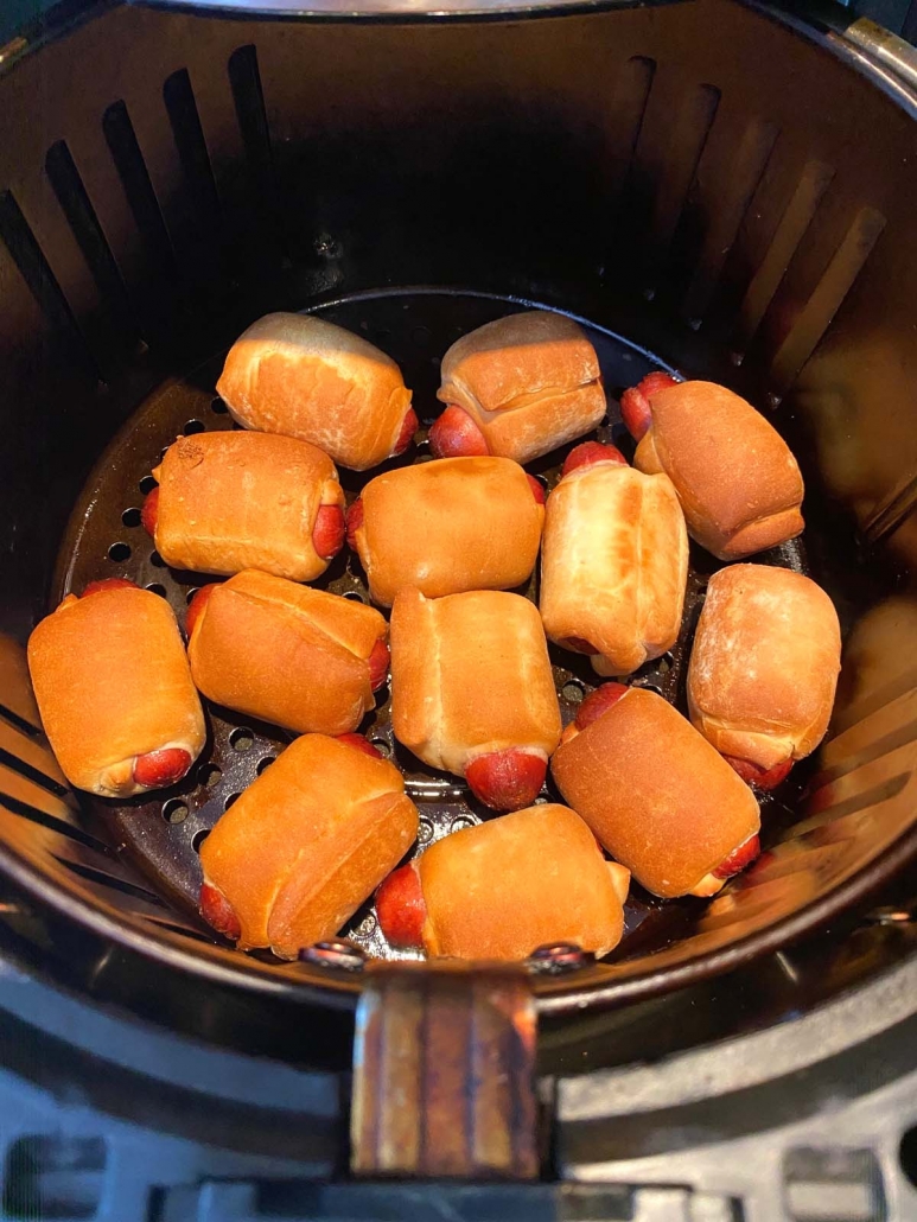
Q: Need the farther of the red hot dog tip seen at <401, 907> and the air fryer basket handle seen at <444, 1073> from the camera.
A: red hot dog tip
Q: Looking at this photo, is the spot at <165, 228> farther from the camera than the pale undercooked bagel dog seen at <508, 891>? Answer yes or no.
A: yes
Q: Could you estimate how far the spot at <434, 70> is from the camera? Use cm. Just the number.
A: 35.1
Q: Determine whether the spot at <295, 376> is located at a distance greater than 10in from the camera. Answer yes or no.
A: yes
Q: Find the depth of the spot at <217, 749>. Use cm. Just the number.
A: 36.7
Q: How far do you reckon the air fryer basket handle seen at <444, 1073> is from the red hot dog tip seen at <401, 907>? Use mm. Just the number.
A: 94
